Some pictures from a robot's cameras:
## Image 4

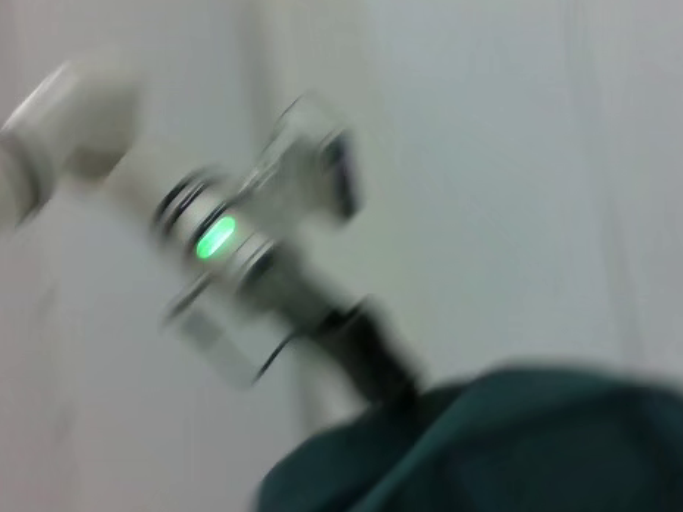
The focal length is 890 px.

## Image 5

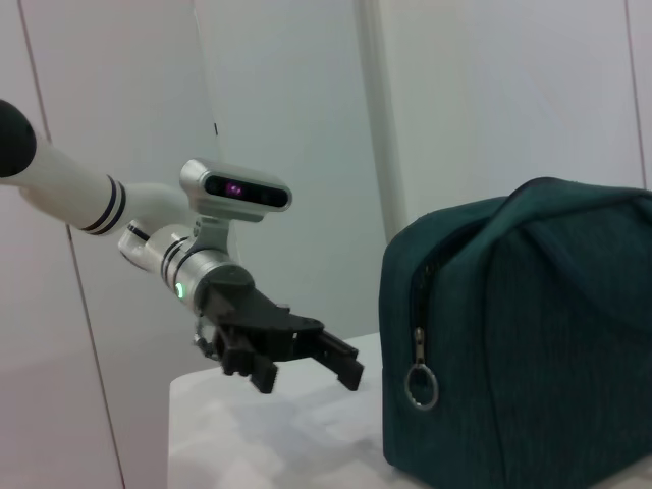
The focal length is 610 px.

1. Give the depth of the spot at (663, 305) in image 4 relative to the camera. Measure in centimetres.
~69 centimeters
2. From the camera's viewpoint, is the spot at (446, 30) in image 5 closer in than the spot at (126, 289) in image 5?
yep
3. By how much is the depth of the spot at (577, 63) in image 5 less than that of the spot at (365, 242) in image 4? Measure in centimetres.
38 centimeters
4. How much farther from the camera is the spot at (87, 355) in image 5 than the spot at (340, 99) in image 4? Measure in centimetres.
39 centimeters
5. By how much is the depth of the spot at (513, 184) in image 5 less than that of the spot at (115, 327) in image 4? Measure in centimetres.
55 centimeters
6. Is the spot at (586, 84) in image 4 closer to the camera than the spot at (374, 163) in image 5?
yep
